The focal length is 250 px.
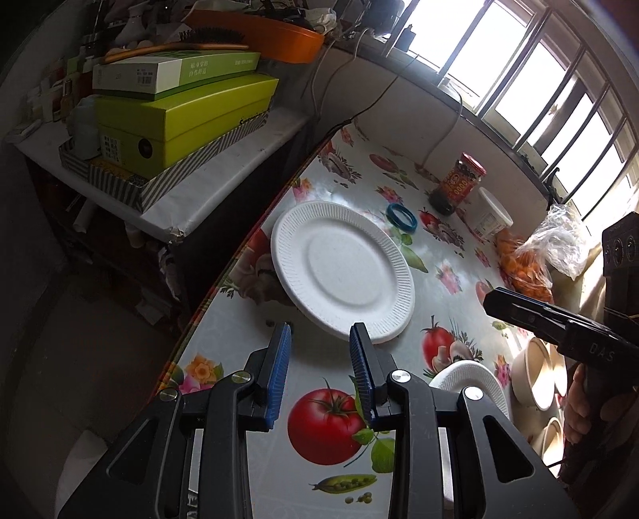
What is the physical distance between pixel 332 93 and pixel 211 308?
555 mm

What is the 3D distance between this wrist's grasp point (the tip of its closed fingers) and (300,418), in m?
0.09

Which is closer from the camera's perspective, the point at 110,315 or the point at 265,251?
the point at 265,251

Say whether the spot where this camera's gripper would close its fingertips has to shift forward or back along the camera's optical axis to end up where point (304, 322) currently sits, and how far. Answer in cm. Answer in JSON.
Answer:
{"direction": "forward", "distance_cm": 8.7}

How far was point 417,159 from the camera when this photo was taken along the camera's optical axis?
56.9cm

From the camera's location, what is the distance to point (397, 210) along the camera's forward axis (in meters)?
0.39

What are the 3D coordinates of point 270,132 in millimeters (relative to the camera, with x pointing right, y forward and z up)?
(-89, 410, 258)

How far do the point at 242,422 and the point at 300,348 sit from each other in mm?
138

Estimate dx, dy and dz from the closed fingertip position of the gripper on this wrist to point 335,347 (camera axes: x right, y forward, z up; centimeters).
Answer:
(1.6, 8.3, -3.6)

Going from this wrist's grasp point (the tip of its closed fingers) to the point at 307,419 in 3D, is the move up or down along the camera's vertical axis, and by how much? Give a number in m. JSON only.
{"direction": "down", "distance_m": 0.084}

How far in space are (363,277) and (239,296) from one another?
13.7 cm

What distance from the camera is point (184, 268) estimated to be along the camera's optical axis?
0.32 meters

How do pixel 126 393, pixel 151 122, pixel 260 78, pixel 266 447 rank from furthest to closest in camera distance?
pixel 126 393, pixel 260 78, pixel 151 122, pixel 266 447

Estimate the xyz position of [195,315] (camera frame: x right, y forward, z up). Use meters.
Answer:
(-0.098, 0.178, -0.038)

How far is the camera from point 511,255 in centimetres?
43.3

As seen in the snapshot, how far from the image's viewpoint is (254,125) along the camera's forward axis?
376 millimetres

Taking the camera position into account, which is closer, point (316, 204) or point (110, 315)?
point (316, 204)

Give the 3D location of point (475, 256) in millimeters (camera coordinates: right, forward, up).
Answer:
(323, 427, 25)

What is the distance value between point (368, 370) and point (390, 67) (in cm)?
61.3

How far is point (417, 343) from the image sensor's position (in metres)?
0.25

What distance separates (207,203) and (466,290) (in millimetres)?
394

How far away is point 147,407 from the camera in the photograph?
5.6 cm

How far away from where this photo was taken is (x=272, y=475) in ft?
0.43

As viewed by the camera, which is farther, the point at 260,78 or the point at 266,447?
the point at 260,78

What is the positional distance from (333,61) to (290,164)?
30.9 cm

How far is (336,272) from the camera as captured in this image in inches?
10.06

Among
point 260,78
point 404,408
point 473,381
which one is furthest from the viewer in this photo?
point 260,78
